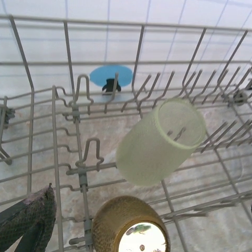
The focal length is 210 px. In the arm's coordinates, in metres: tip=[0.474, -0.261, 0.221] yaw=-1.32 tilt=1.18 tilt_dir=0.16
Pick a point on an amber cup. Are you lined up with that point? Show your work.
Amber cup: at (129, 228)
Where the gripper would land if lowered vertically: (129, 238)
Offset right in the image ~ -0.001 m
Offset up in the image ~ 0.007 m
Image right, in the arm's axes = (cos(yaw), sin(yaw)) = (cos(-1.32), sin(-1.32)) = (0.248, -0.969)
Image up, in the arm's axes = (-sin(yaw), cos(yaw)) = (0.969, 0.248)
Move = offset right * image right + offset up * image up = -0.001 * (0.248, -0.969) + 0.007 * (0.969, 0.248) = (0.007, 0.003) m
Goal = tip + move = (0.474, -0.261) + (0.007, 0.003) = (0.481, -0.258) m
Length of the move = sqrt(0.007**2 + 0.003**2) = 0.008 m
Lined up (within 0.02 m)? 0.008 < 0.02, so yes
